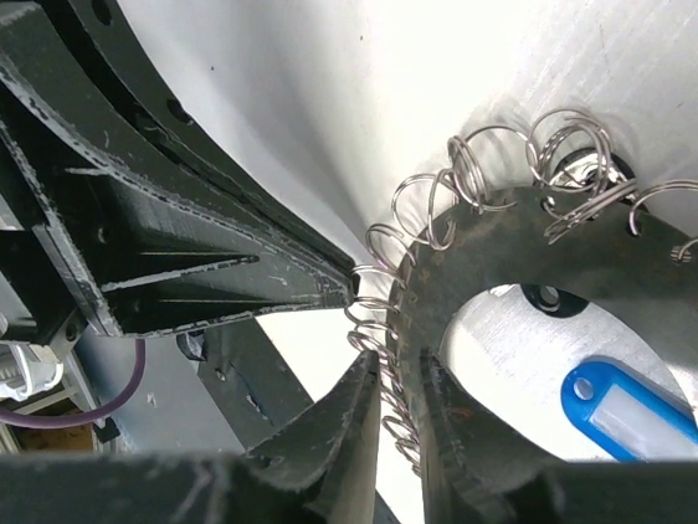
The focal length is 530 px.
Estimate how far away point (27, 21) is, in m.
0.129
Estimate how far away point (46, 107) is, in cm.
12.9
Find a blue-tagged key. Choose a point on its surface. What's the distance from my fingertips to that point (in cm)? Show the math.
Where the fingertips would meet: pixel (392, 354), depth ≈ 14.9 cm
Blue-tagged key: pixel (616, 409), depth ≈ 13.2 cm
Ahead = object depth − fingertip depth = 13.2 − 14.9 = -1.7 cm
Right of the fingertips ≈ 5.6 cm
Down from the fingertips ≈ 1.2 cm
Total distance = √(ahead² + right² + down²) = √((-1.7)² + 5.6² + 1.2²) = 6.0 cm
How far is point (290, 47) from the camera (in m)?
0.189
